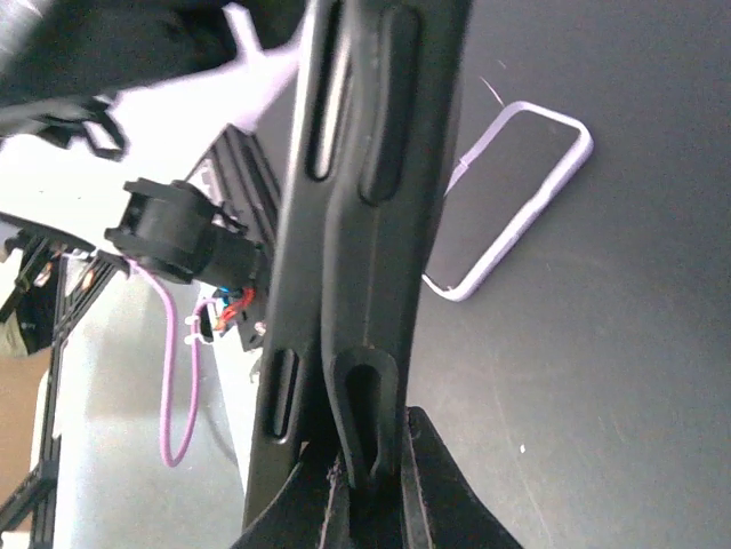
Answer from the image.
[request] depth of the black phone case @ (512, 189)
A) 687 millimeters
B) 319 millimeters
C) 148 millimeters
[reply] B
[request] Distance from camera: which is greater, the point at (470, 468) or the point at (109, 235)?
A) the point at (109, 235)
B) the point at (470, 468)
[reply] A
[request] Depth reading at the point at (609, 169)?
A) 486 millimeters
B) 811 millimeters
C) 174 millimeters
D) 291 millimeters
[reply] D
[request] From the viewpoint of this shot, is the point at (89, 319) under 2000 millimeters away?
A) Yes
B) No
[reply] A
[request] How far back from the lens is the point at (244, 437)?
A) 423 millimeters
B) 246 millimeters
[reply] A
[request] i need the depth for the point at (506, 249)
A) 316 millimeters
B) 564 millimeters
[reply] A
